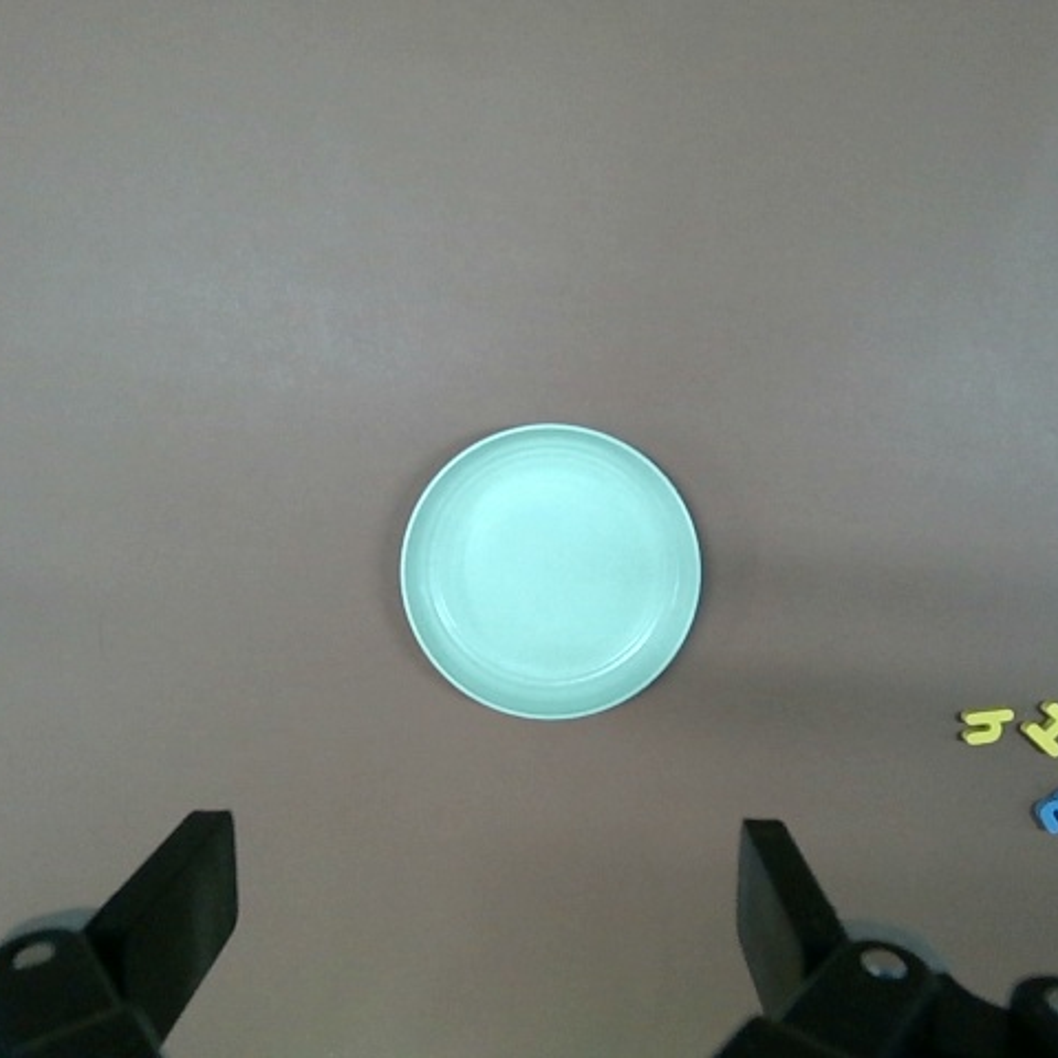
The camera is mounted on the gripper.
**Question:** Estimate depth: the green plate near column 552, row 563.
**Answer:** Approximately 59.0 cm.

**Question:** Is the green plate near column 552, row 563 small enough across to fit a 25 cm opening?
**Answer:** Yes.

